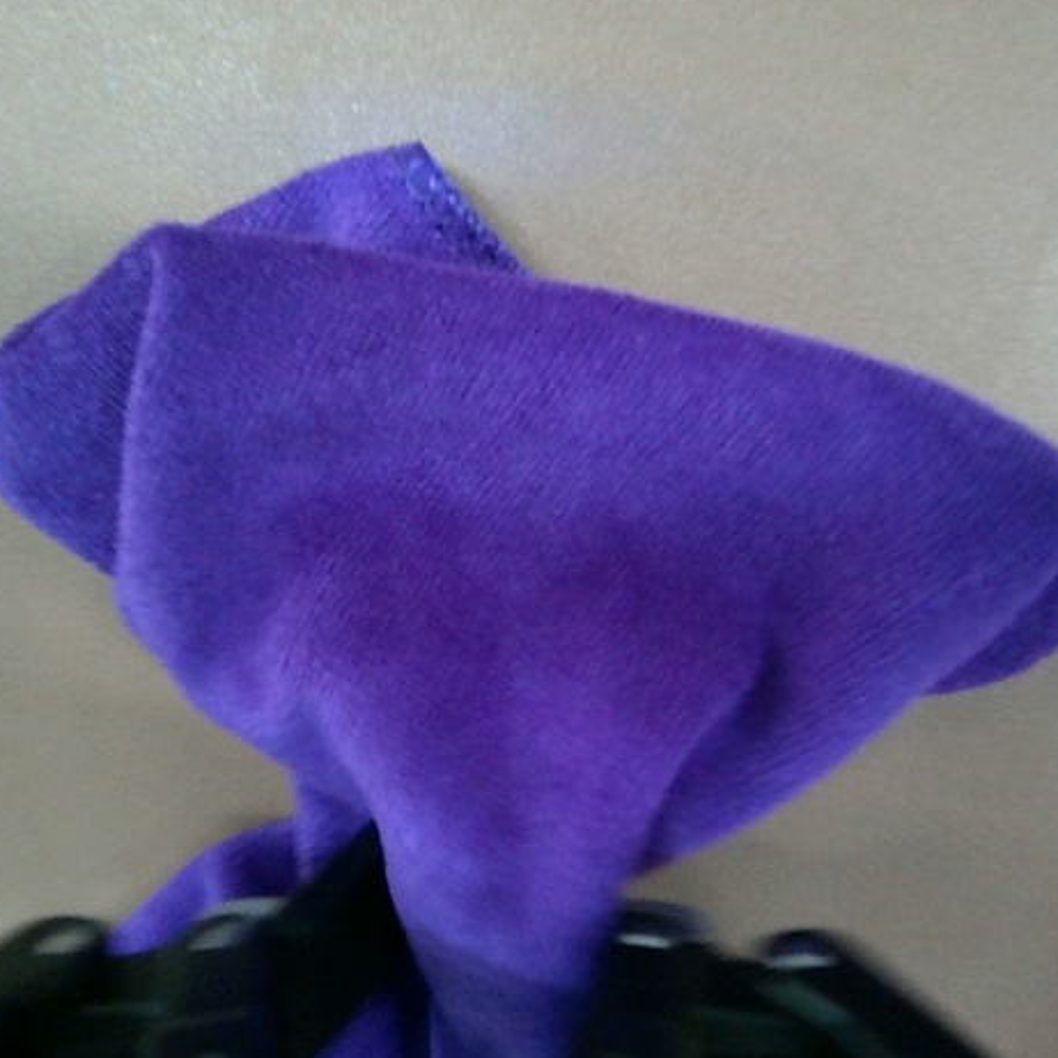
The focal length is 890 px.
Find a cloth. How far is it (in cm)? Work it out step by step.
Location: (558, 607)
Endpoints: (195, 228), (716, 839)
Apparent span = sqrt((716 - 195)^2 + (839 - 228)^2) = 803 px
Actual span: about 11.4 cm
Distance from the camera = focal length * actual span / apparent span = 890 * 11.4 / 803 = 12.6 cm
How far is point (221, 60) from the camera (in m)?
0.13
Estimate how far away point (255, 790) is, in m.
0.16
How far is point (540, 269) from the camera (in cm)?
13.5
